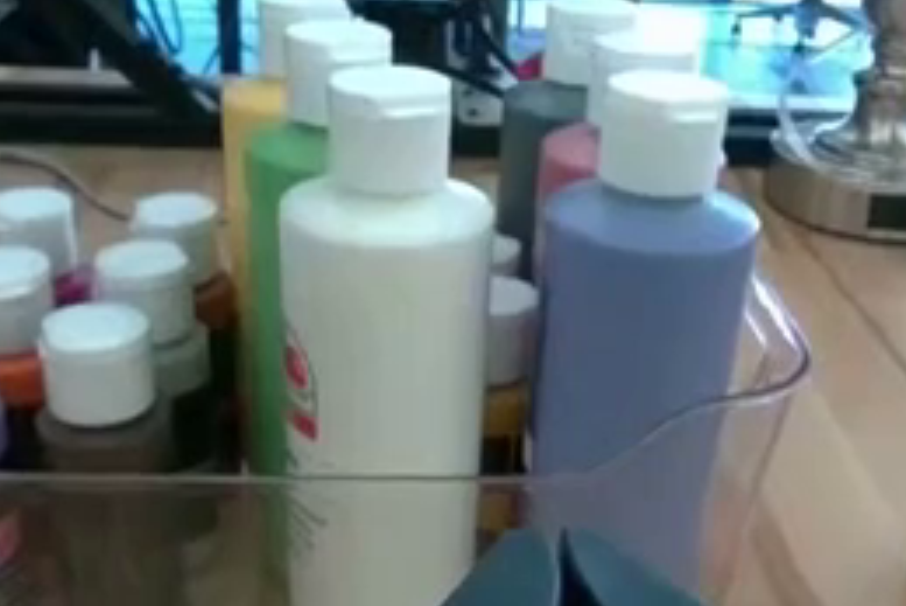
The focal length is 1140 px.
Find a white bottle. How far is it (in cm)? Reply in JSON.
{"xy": [386, 225], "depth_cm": 23.8}
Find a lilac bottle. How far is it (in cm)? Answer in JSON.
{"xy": [652, 239], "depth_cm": 24.5}
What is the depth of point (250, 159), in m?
0.29
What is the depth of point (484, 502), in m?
0.27
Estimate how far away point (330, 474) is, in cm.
26.4
